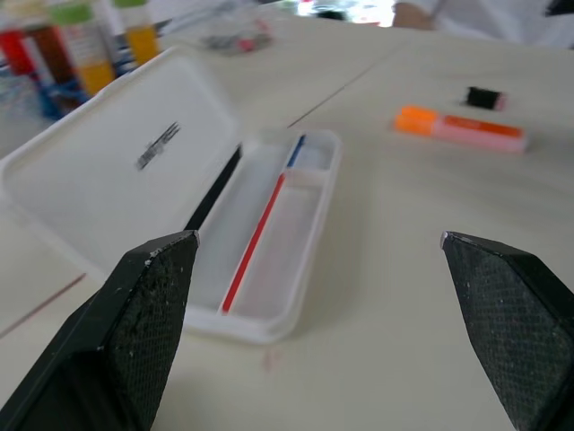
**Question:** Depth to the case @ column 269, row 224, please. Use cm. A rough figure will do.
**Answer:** It's roughly 25 centimeters from the lens.

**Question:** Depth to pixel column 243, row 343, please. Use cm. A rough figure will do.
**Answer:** It's roughly 18 centimeters from the lens.

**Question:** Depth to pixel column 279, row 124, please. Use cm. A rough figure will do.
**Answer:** It's roughly 36 centimeters from the lens.

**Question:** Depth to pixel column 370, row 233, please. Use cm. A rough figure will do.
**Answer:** It's roughly 23 centimeters from the lens.

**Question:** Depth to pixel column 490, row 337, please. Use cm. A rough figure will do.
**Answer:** It's roughly 8 centimeters from the lens.

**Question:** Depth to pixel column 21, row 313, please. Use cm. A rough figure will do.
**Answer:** It's roughly 21 centimeters from the lens.

